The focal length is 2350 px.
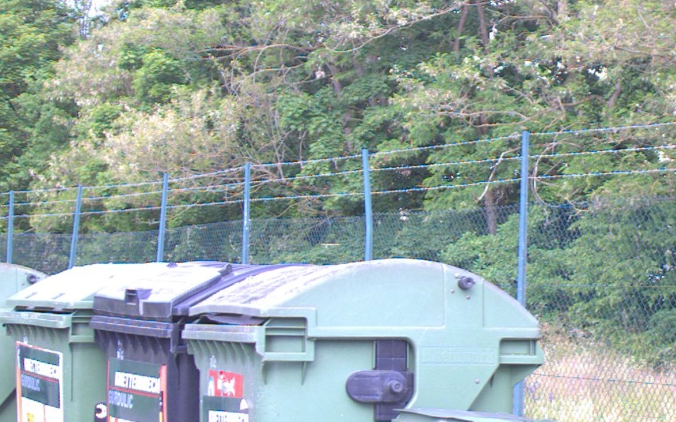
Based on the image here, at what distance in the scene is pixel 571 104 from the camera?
49667 mm

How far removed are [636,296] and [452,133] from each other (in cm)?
901

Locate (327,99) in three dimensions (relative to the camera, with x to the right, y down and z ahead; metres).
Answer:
(-0.22, -2.34, 49.56)

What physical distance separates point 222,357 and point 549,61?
3654 centimetres

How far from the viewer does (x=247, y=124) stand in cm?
5244

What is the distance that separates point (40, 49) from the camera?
2845 inches

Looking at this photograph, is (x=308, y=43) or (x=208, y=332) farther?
(x=308, y=43)

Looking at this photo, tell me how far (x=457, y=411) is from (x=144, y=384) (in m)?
2.21

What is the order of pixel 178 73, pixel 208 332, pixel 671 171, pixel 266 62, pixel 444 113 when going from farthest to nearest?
1. pixel 178 73
2. pixel 266 62
3. pixel 444 113
4. pixel 671 171
5. pixel 208 332

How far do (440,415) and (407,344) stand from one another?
0.87ft

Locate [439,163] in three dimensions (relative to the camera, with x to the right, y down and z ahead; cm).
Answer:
(223, -104, 5173)

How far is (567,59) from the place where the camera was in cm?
4493

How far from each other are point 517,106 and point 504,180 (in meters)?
1.71

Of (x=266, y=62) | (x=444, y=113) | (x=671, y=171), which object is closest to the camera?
(x=671, y=171)

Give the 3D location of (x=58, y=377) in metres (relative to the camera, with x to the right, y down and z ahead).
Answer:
(-1.27, 0.75, 10.72)

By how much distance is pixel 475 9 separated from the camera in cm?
4509

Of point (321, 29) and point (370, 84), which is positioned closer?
point (370, 84)

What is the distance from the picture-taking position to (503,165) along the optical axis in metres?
46.0

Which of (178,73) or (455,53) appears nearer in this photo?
(455,53)

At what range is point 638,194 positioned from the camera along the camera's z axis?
40.5 m

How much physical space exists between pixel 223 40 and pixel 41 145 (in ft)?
81.5

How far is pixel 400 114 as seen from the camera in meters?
48.2

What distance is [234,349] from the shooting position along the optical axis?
8.47 metres
